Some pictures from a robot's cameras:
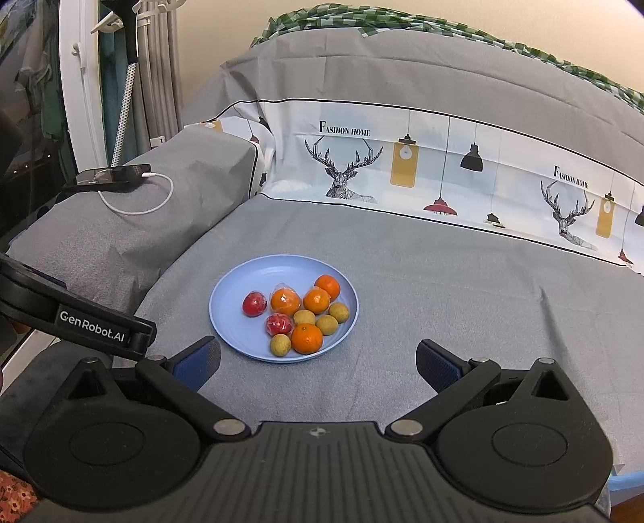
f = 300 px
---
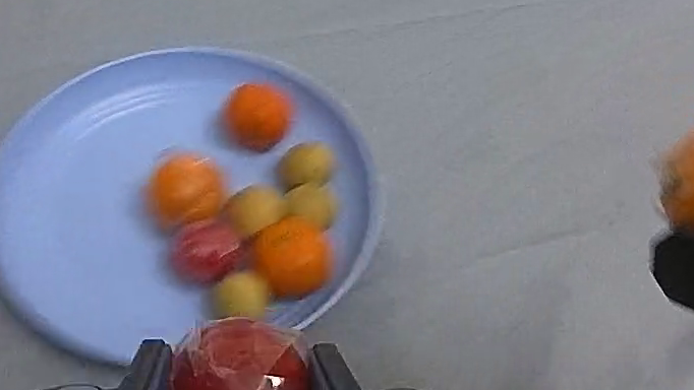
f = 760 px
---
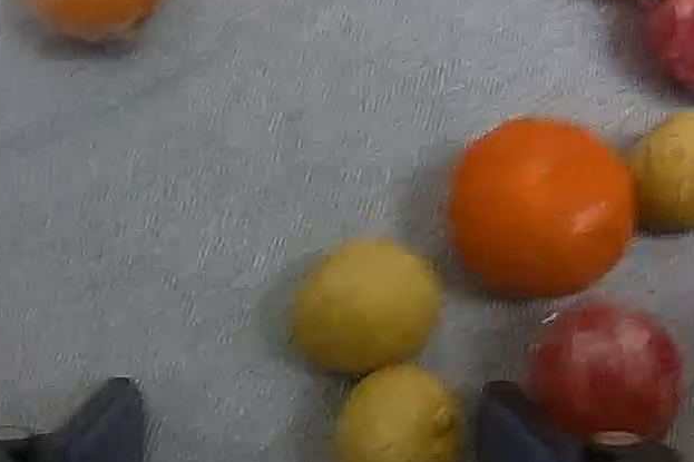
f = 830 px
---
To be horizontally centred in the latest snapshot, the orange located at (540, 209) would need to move left.
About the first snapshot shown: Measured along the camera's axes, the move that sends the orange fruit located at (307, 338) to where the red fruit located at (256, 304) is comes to 6.8 cm left, 3.4 cm up and 4.3 cm forward.
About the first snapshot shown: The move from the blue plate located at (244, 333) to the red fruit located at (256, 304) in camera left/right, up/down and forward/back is 1.3 cm right, 3.6 cm up and 1.4 cm forward.
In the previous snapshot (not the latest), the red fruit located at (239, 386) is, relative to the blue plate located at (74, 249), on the right.
